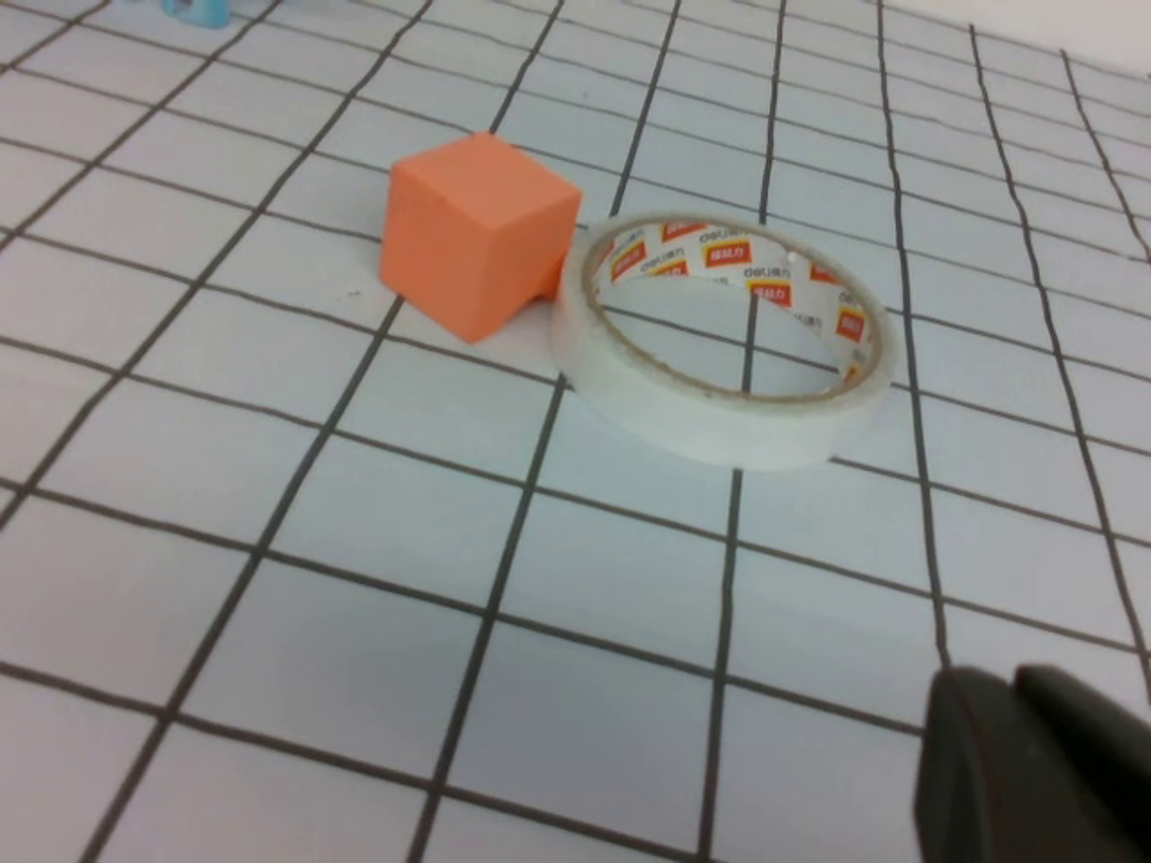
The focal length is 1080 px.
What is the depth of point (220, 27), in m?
0.381
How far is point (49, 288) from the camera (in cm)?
26.4
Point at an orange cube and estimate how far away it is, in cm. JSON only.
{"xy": [481, 220], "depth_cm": 26.1}
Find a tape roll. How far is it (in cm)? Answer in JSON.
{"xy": [693, 418], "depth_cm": 25.9}
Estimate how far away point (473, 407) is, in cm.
26.4
